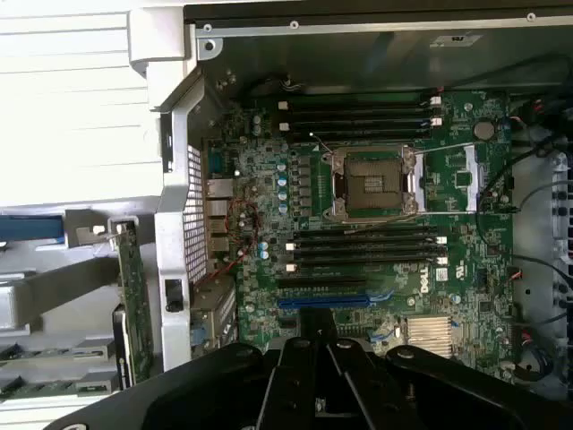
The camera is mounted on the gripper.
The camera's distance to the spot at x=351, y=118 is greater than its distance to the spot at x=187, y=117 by 13.5 cm.
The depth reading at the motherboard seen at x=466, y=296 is 36.6 cm.
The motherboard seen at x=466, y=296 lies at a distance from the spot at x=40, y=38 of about 52.3 cm.
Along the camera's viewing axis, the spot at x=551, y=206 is 37.9 cm out.
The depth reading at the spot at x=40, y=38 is 36.8 cm.
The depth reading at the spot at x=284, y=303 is 35.7 cm.
